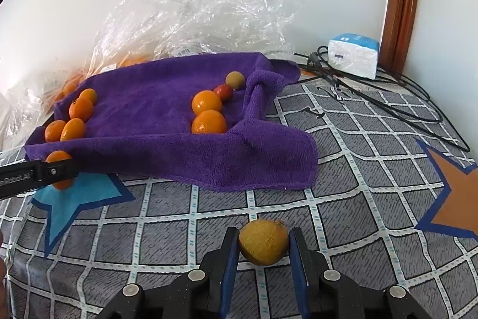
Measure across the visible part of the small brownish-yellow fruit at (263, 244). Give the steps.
True size ≈ 2.3 cm
Edge pixels: (263, 219), (263, 265)
Size in the image = 265 - 219 = 46 px
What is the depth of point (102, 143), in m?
0.153
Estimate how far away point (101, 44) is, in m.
0.306
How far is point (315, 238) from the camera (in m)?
0.137
